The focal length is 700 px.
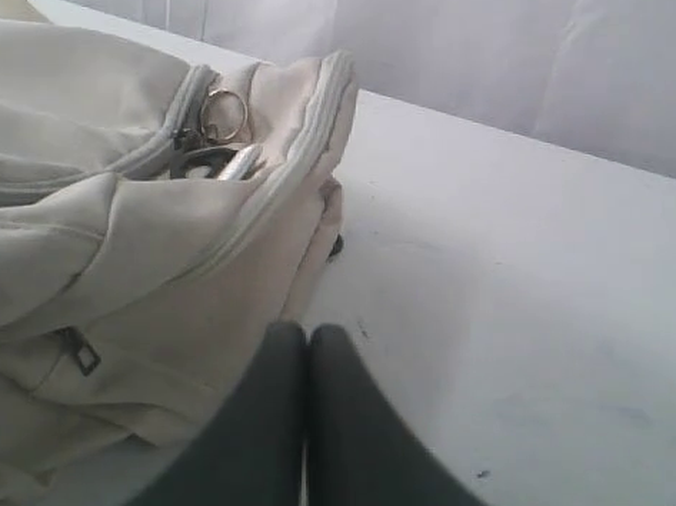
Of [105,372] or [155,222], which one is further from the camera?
[105,372]

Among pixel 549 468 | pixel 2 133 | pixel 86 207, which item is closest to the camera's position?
pixel 86 207

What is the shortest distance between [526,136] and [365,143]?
0.621 feet

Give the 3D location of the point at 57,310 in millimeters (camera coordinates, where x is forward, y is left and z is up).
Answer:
(251, 100, -21)

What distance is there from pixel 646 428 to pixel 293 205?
0.25 meters

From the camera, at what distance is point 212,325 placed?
0.35 m

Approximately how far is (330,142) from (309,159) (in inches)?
0.80

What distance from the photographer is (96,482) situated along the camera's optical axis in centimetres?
31.4

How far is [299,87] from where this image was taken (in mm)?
353

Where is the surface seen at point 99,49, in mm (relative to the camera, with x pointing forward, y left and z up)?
(366, 128, 109)

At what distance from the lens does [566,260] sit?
1.764 ft

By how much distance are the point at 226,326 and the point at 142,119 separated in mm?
114

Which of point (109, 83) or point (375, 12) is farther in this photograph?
point (375, 12)

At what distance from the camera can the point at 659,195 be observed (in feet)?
2.19

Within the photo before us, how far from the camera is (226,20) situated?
33.92 inches

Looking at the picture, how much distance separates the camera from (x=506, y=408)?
400 millimetres

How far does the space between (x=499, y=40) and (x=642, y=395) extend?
1.464ft

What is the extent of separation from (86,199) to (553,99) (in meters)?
0.64

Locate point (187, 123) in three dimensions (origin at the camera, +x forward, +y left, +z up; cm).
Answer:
(37.0, 8.0, 6.9)

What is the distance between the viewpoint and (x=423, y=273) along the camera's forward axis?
0.49 metres

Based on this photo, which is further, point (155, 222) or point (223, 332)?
point (223, 332)

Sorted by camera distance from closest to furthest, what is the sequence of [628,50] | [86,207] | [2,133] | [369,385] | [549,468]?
[369,385] < [86,207] < [2,133] < [549,468] < [628,50]

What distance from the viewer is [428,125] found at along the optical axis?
710mm
